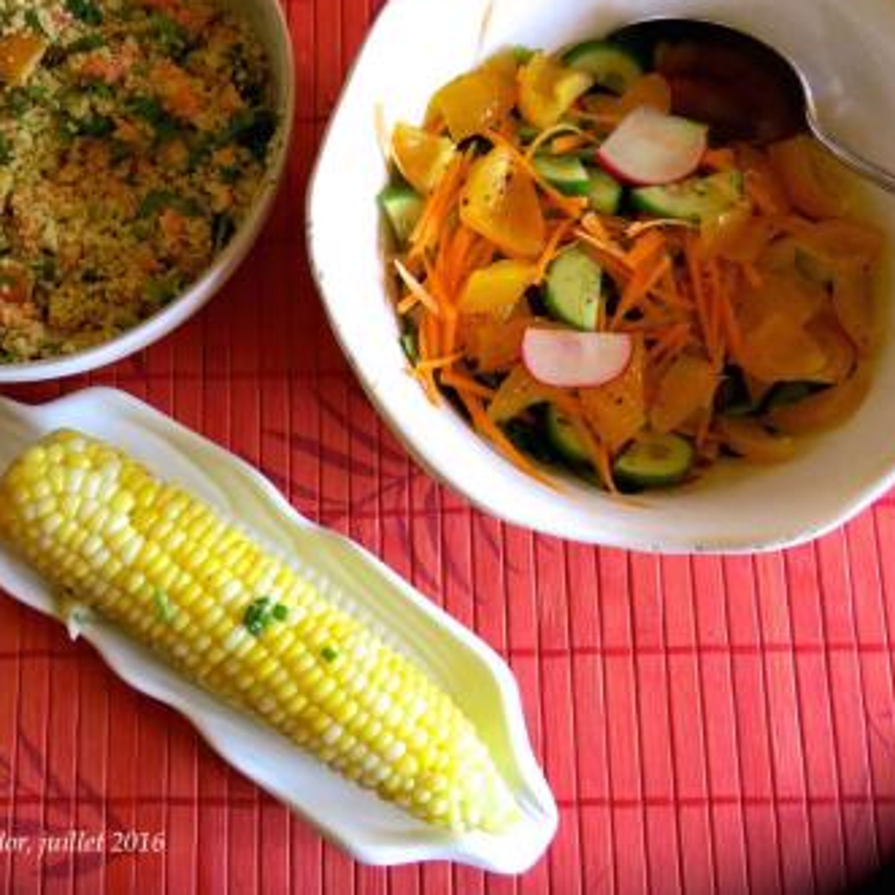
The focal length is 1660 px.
Q1. Depth of the cucumber slice at pixel (690, 198) from the viewer?
A1. Its depth is about 51.1 cm.

Q2. What's the straight distance from the corn on the cob at pixel (244, 625) over to the white oval serving dish at pixel (336, 577)?
A2. I get 4.3 cm.

Q3. The corn on the cob — depth?
A3. Around 50.7 cm.

Q4. Tell me the distance from the viewpoint to the radish slice at pixel (652, 147).
A4. 51.7 cm from the camera.

Q5. Find the depth of the white oval serving dish at pixel (336, 577).
A5. I'd estimate 53.9 cm.

